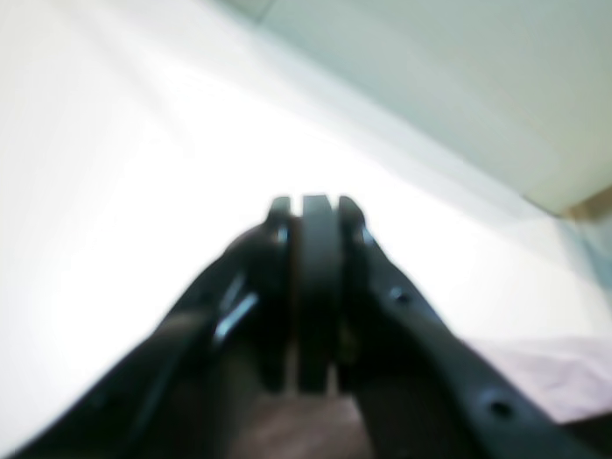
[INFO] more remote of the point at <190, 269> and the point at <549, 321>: the point at <549, 321>
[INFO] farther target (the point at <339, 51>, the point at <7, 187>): the point at <339, 51>
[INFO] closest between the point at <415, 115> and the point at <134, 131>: the point at <134, 131>
